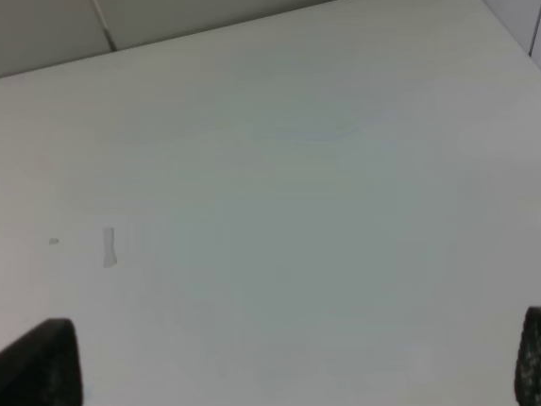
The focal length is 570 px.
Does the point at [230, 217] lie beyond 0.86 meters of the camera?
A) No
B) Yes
A
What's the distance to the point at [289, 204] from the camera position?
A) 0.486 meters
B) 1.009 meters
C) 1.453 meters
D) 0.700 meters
A
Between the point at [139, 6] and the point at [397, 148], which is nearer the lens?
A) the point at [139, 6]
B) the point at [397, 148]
B
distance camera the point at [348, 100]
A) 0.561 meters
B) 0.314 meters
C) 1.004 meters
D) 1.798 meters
A
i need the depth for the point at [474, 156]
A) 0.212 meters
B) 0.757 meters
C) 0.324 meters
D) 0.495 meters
D
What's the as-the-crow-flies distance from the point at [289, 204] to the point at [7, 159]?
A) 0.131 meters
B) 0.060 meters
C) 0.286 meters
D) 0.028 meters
C
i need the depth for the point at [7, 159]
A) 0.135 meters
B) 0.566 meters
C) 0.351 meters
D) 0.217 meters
B
